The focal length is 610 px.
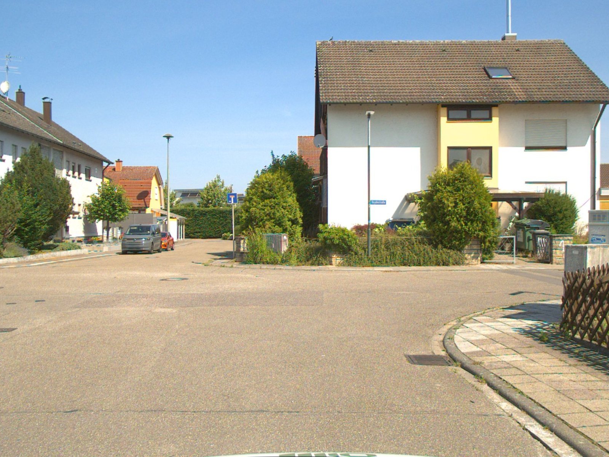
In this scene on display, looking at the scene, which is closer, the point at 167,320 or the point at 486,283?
the point at 167,320

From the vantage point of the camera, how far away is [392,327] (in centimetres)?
919

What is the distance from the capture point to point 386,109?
29.0 m

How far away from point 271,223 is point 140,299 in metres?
16.6

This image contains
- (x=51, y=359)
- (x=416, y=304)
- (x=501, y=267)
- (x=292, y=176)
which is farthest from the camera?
(x=292, y=176)

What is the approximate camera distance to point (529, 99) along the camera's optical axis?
91.7ft

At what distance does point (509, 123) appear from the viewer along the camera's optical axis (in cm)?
2871

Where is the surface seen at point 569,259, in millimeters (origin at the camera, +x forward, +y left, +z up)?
(8989, -3845, -437)

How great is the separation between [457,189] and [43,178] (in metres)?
20.6

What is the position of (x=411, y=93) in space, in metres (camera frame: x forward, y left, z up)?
(28.55, -4.95, 5.94)

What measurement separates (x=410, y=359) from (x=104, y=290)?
9.47 meters

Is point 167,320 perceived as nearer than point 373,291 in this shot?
Yes

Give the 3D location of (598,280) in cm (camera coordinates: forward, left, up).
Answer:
(755, -358, -61)

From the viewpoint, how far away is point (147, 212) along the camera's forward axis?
69796 millimetres

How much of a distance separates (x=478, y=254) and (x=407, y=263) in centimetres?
258

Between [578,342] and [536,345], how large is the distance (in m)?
0.58

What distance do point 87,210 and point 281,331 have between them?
41.9 meters

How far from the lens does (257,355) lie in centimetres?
721

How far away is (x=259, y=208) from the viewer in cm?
2900

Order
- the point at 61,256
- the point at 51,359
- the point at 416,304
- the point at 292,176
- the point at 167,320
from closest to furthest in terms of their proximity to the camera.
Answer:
1. the point at 51,359
2. the point at 167,320
3. the point at 416,304
4. the point at 61,256
5. the point at 292,176

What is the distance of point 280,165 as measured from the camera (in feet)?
120

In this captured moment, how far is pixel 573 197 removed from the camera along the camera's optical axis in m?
27.9
